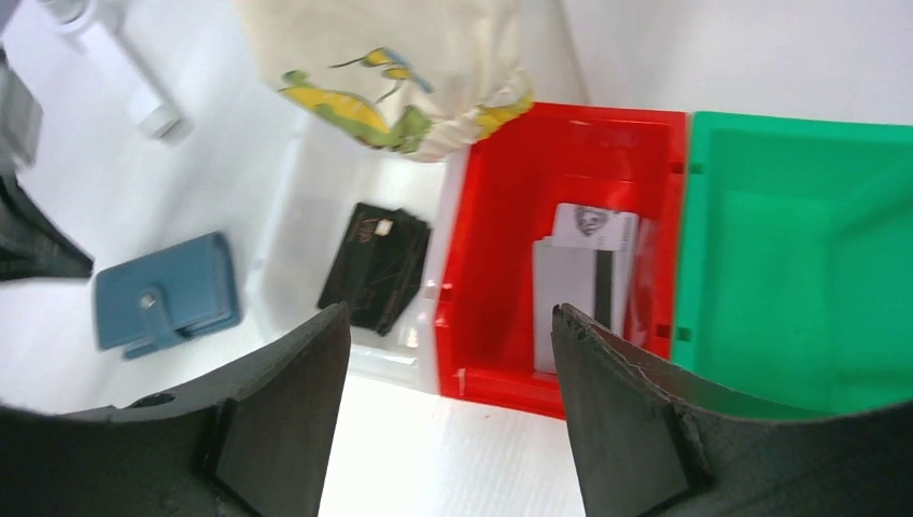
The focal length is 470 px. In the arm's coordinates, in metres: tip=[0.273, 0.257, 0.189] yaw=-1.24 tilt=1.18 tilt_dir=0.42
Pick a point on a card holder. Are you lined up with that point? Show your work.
Card holder: pixel (166, 295)
Going straight down, the gripper lands at: (502, 357)
Error right in the picture ~ -0.252 m
Error up in the picture ~ 0.046 m
Picture right, in the arm's axes = (cos(yaw), sin(yaw)) = (cos(-1.24), sin(-1.24)) = (0.325, -0.946)
Picture up, in the arm's axes = (-sin(yaw), cos(yaw)) = (0.946, 0.325)
Move = error right * picture right + error up * picture up = -0.252 * (0.325, -0.946) + 0.046 * (0.946, 0.325) = (-0.038, 0.253) m
New position = tip + move = (0.273, 0.257) + (-0.038, 0.253) = (0.235, 0.510) m
Length of the move = sqrt((-0.038)**2 + 0.253**2) = 0.256 m
Lined up (within 0.02 m)? 0.256 >= 0.02, so no
